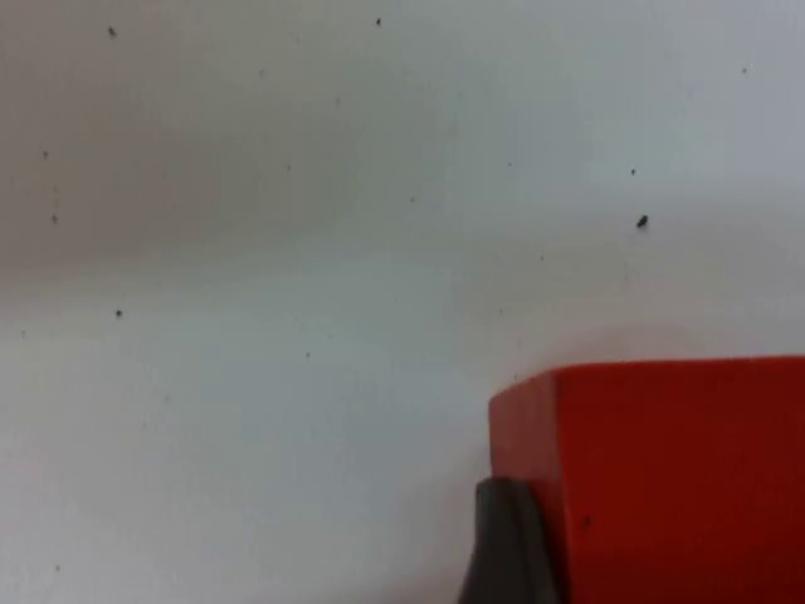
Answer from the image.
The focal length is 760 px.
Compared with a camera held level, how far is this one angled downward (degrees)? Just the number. 72
